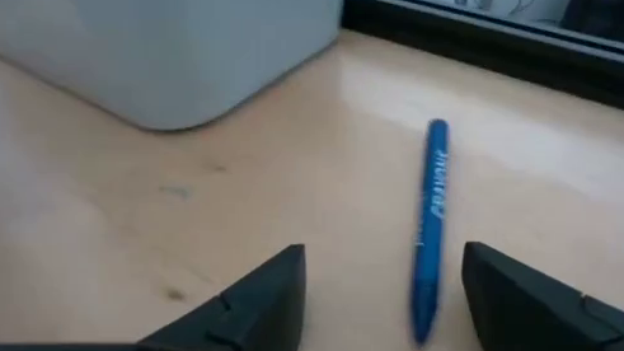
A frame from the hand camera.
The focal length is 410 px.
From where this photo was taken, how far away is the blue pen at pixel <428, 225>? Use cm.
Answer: 12.0 cm
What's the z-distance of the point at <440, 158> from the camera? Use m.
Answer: 0.142 m
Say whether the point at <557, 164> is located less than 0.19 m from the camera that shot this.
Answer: Yes
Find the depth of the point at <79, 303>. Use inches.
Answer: 4.5 in
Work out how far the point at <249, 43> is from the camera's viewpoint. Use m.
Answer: 0.170 m
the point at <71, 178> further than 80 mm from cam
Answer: Yes
